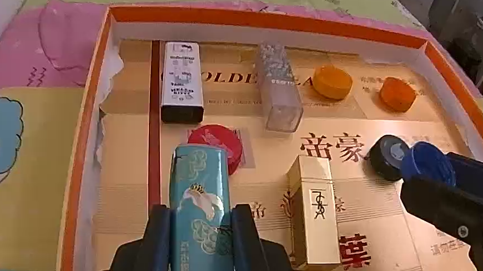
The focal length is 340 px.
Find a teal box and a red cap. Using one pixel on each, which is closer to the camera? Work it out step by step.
Teal box: at (201, 263), depth ≈ 10.8 cm
Red cap: at (217, 136), depth ≈ 18.5 cm
Comparison: 10.8 < 18.5
Closer: teal box
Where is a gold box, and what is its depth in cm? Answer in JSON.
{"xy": [316, 241], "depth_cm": 14.5}
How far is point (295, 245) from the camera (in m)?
0.158
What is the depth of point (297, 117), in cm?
19.8
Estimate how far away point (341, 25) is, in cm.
26.6
